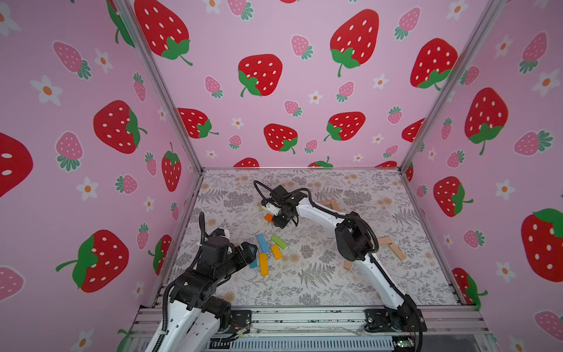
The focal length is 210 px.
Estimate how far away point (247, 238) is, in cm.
96.0
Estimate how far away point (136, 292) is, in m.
0.765
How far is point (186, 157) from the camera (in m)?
1.160
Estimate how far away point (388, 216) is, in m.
1.035
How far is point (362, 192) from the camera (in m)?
1.126
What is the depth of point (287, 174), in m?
1.214
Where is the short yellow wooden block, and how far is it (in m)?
(278, 255), 0.904 m
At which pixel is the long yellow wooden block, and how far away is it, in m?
(263, 257), 0.898 m
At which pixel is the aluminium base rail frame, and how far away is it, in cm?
(293, 328), 73.9 cm
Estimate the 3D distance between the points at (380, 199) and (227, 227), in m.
0.773
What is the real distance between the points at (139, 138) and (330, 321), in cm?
95.4
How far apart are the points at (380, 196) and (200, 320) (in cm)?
94.6
